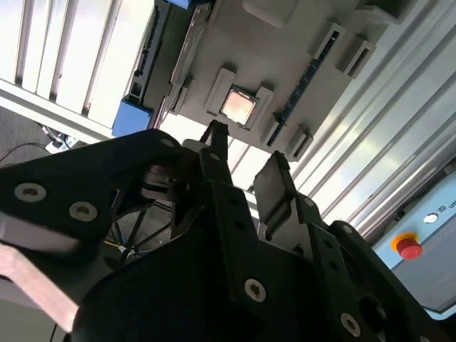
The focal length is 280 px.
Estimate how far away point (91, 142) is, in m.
0.37
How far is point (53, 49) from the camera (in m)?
0.31
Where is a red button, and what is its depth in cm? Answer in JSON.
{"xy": [409, 249], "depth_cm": 37.9}
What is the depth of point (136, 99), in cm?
17.9
